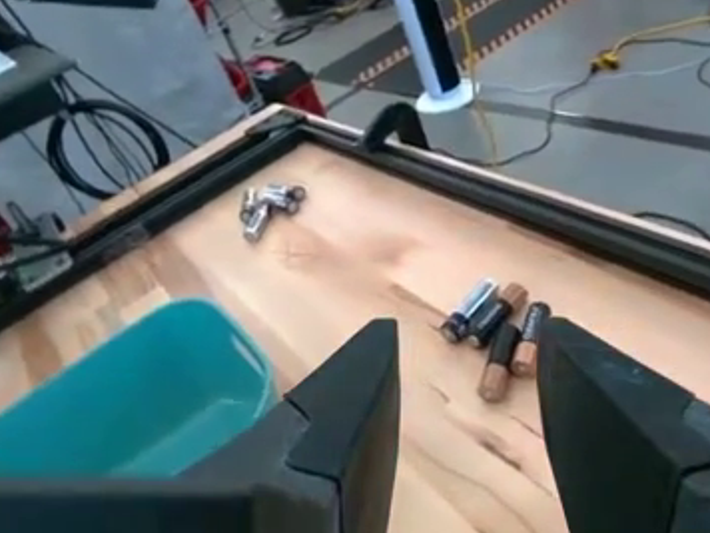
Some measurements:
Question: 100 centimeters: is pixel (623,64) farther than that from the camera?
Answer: yes

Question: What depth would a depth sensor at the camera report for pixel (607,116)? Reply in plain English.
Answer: Around 217 centimeters.

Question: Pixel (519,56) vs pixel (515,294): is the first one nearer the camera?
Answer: no

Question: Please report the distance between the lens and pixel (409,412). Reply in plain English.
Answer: It's about 37 centimeters away.

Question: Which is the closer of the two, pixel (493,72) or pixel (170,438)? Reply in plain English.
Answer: Going with pixel (170,438).

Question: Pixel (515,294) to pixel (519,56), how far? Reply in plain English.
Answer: About 272 centimeters.

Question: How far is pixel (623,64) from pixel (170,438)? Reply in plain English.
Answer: The distance is about 249 centimeters.

